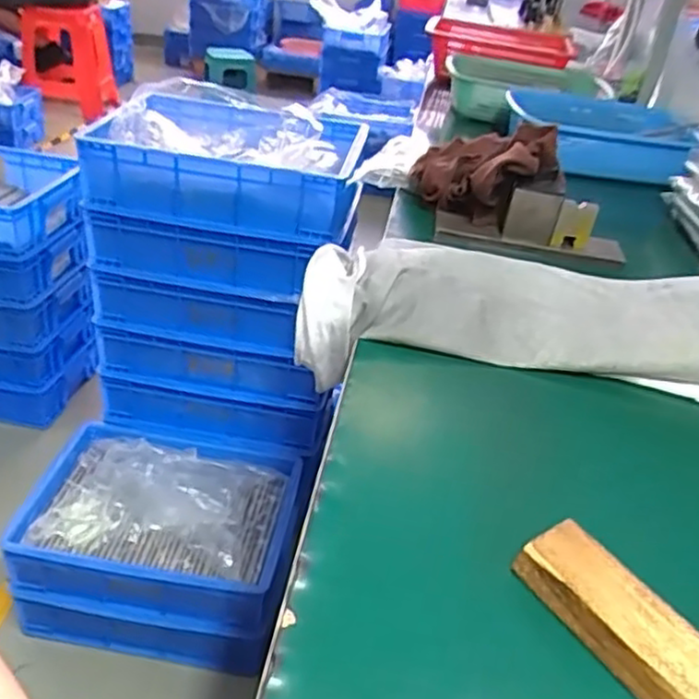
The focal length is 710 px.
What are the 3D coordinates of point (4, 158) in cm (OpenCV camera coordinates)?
(-70.1, -38.8, 143.6)

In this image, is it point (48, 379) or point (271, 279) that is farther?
point (48, 379)

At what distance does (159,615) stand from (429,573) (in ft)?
1.980

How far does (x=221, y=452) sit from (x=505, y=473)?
0.720m

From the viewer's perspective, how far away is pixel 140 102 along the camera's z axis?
1.119m

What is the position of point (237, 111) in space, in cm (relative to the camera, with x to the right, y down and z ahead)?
(-18.2, -38.8, 115.2)

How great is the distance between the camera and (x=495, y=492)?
0.590 metres

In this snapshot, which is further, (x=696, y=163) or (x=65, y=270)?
(x=65, y=270)

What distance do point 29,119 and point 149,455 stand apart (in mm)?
1934

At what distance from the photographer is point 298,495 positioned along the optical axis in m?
1.161

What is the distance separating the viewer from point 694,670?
0.328m

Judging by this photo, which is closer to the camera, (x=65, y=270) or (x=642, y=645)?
(x=642, y=645)

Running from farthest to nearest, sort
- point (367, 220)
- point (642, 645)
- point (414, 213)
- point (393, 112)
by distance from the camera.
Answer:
point (393, 112)
point (367, 220)
point (414, 213)
point (642, 645)

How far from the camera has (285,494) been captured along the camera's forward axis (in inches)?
46.29

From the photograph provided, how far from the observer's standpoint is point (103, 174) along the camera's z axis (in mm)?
1006

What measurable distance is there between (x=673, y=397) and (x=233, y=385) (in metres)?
0.765

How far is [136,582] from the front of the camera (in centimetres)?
100.2

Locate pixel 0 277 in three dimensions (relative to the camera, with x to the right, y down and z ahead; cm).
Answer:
(-63.5, -13.2, 128.6)

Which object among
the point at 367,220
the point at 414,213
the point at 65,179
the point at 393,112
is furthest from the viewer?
the point at 393,112

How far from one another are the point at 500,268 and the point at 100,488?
2.502 feet

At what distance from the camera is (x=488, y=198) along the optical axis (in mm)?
755

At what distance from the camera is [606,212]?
1002 millimetres

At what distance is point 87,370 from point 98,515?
1.880ft
